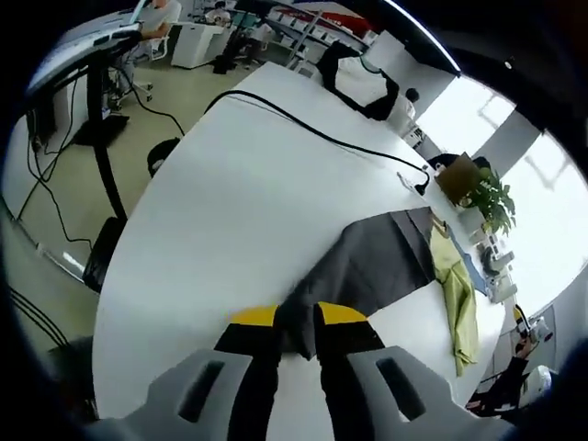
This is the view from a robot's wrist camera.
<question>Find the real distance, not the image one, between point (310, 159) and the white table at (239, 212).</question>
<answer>151 millimeters</answer>
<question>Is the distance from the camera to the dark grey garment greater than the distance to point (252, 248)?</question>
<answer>yes</answer>
